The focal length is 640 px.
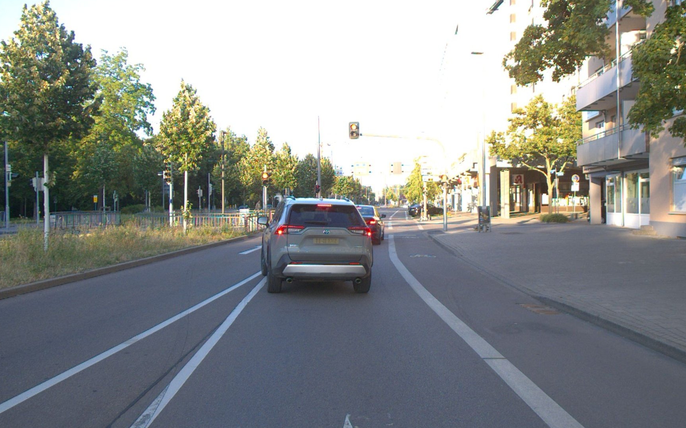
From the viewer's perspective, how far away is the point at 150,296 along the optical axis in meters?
10.8

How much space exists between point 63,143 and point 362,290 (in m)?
9.52

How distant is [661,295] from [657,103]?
5379mm

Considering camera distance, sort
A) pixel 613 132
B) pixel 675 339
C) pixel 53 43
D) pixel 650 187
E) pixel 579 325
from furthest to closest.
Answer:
pixel 613 132
pixel 650 187
pixel 53 43
pixel 579 325
pixel 675 339

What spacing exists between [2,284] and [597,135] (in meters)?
26.4

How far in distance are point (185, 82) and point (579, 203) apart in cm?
5081

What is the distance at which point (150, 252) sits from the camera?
17.9 m

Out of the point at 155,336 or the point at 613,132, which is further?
the point at 613,132

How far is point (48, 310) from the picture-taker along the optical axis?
9.30 meters

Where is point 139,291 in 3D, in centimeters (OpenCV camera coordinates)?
(-357, 131, 1132)

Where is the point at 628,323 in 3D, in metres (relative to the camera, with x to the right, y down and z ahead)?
(3.66, 1.33, 8.14)

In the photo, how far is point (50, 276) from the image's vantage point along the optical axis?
12076 mm

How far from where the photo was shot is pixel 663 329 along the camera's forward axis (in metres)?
7.65

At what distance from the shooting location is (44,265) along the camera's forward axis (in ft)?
44.0

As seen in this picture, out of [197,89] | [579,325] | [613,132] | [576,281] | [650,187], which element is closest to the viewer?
[579,325]

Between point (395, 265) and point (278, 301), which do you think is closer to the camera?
point (278, 301)

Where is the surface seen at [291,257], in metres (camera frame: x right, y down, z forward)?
(-0.84, 0.67, 10.45)

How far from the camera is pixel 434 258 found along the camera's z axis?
19224 mm

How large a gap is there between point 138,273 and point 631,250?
13153 mm

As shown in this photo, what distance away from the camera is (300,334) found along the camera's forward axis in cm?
786

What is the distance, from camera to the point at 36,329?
7.99 m

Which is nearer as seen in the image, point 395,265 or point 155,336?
point 155,336

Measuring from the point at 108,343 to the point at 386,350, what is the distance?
10.2 feet
